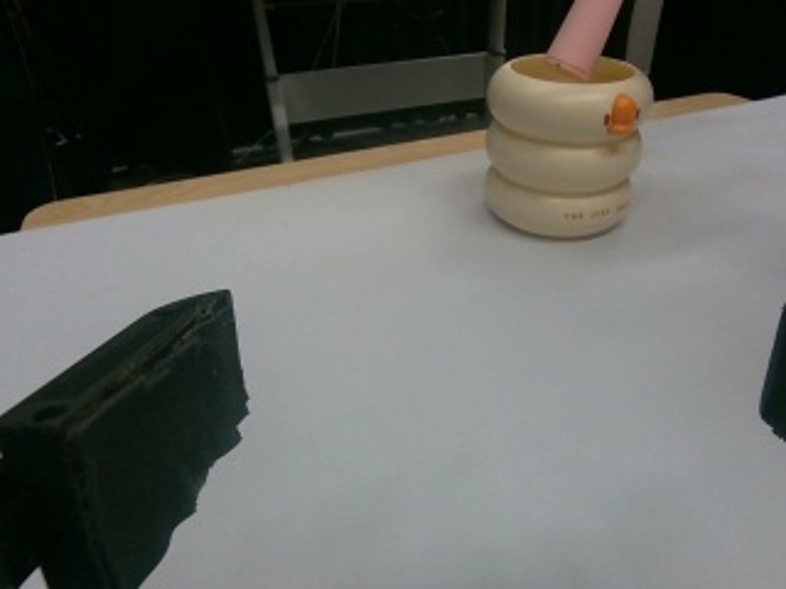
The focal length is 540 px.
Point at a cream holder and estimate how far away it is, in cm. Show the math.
Location: (566, 148)
Edge pixels: (569, 77), (569, 236)
Size in the image = 236 − 77 = 159 px
Actual size ≈ 9.7 cm
Distance = focal length × actual size ÷ size in the image = 540 × 9.7 ÷ 159 = 32.9 cm
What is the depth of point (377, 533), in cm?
19.1
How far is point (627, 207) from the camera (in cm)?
36.2
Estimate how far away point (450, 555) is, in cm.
18.4
